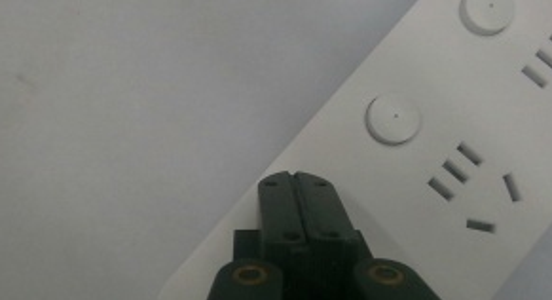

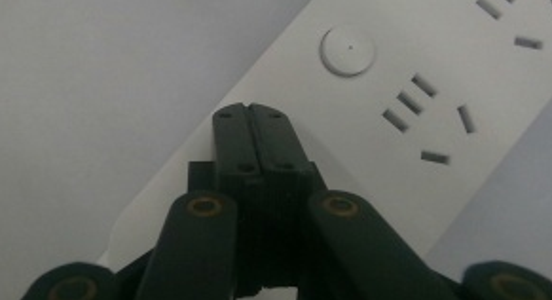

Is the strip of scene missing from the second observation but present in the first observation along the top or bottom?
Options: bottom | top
top
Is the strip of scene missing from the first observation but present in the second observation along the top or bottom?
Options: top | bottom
bottom
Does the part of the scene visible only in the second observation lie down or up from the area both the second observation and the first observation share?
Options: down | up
down
